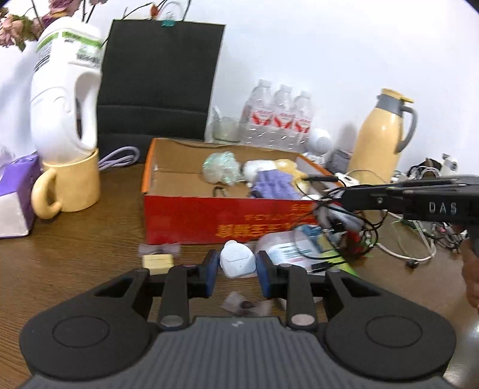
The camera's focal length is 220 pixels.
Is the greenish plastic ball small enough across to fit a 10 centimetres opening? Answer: Yep.
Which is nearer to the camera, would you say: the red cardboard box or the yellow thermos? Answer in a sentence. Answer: Out of the red cardboard box and the yellow thermos, closest to the camera is the red cardboard box.
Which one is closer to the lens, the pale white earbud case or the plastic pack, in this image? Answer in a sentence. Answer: Weighing the pale white earbud case against the plastic pack for camera distance, the nearer is the pale white earbud case.
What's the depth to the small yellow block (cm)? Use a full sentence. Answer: The distance from the camera to the small yellow block comes out to 21.9 centimetres.
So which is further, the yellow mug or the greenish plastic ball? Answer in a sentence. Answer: Ranking the yellow mug and the greenish plastic ball by depth, the farther comes out as the greenish plastic ball.
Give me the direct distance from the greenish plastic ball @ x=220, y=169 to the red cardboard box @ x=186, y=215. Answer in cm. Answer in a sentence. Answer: Measured point to point, the greenish plastic ball and the red cardboard box are 17.4 centimetres apart.
